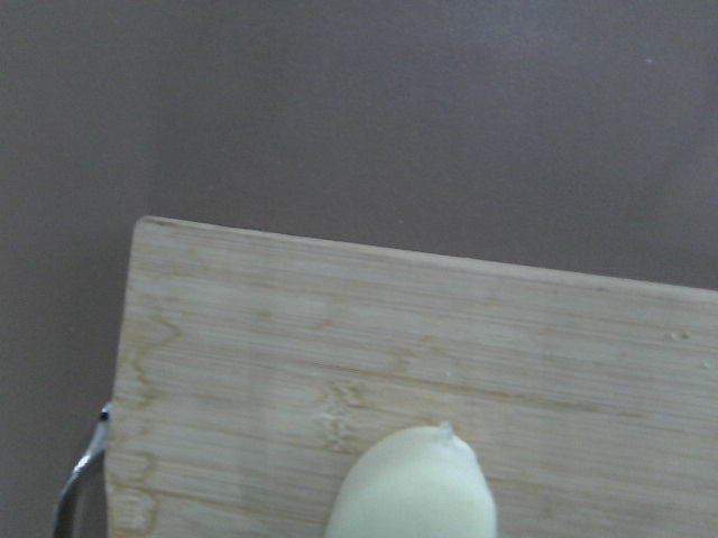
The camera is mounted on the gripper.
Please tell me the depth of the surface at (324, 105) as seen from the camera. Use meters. About 0.177 m from the camera.
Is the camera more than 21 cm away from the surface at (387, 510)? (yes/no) No
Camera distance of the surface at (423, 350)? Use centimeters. About 13.0 cm from the camera.
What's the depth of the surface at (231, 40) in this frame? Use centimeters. Maybe 17.9 cm.
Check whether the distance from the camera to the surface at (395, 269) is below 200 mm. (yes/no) Yes
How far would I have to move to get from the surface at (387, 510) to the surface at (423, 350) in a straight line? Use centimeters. Just about 3.8 cm.
